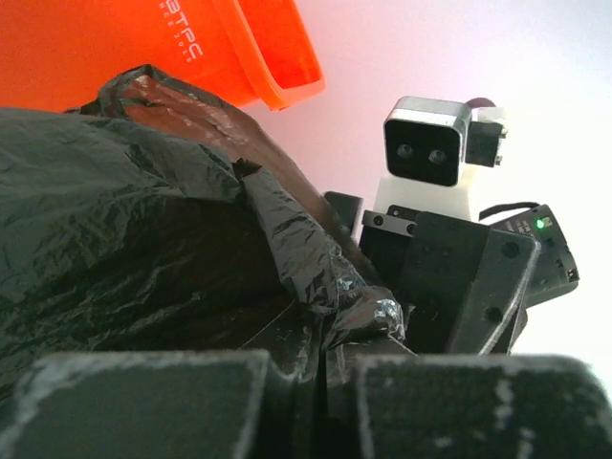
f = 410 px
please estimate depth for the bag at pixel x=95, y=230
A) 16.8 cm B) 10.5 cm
A
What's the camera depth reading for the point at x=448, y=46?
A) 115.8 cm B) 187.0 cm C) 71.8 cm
C
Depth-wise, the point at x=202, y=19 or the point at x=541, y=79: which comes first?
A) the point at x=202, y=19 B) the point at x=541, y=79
A
